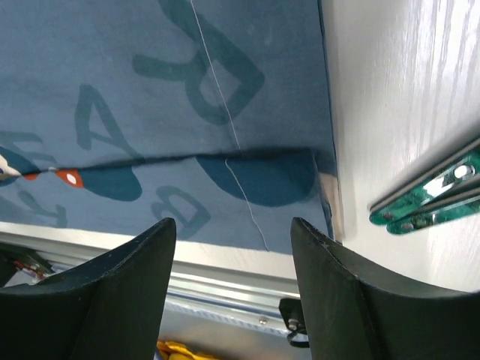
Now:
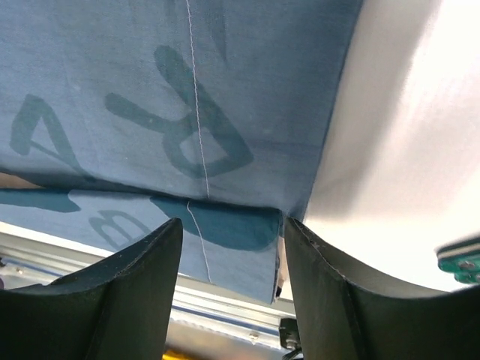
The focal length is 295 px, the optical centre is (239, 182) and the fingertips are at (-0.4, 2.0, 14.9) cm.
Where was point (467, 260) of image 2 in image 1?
[388, 210]
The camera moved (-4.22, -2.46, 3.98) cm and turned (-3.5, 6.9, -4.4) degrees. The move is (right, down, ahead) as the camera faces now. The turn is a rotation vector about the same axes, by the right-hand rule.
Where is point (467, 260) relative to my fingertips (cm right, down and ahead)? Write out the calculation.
In image 1: (388, 210)
Lens distortion: small
Corrected for the turn = (388, 210) rotated by (3.5, -6.9, 4.4) degrees = (343, 200)
Parallax in x = 343 − 467 = -124 px
Pixels from centre = 343 − 239 = 104 px
Depth = (focal length × move right − pixels from centre × move ahead) / parallax = (295 × (-4.22) − 104 × 3.98) / (-124) = (-1244.9 − 413.92) / (-124) = -1658.82 / (-124) = 13.4 cm
Right of the camera = (x − centre x) × depth / focal length = (467 − 239) × 13.4 / 295 = 10.4 cm
Down from the camera = (y − centre y) × depth / focal length = (260 − 182) × 13.4 / 295 = 3.5 cm
Offset = (right, down, depth) − fingertips = (10.4, 3.5, 13.4) − (-0.4, 2.0, 14.9) = (10.8, 1.5, -1.5) cm
Between the fingers? no
